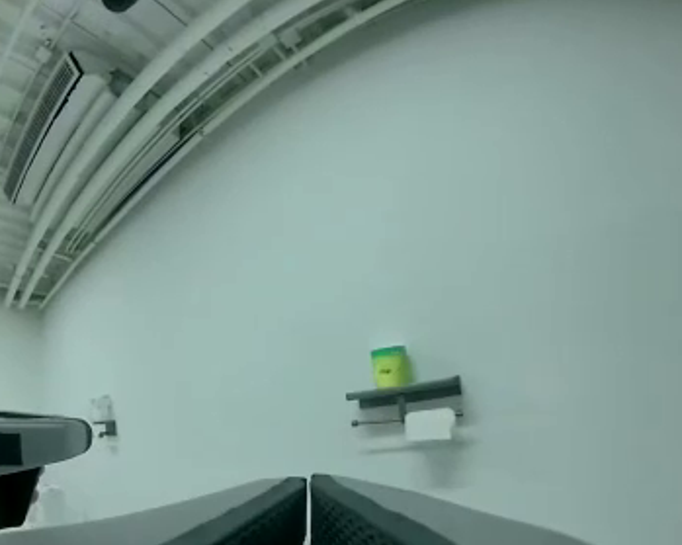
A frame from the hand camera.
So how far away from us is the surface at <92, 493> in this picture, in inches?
51.4
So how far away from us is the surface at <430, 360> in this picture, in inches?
29.9
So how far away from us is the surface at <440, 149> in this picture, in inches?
37.4
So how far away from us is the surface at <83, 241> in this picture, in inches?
82.9
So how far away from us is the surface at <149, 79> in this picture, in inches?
45.6
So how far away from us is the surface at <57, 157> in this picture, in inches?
56.3
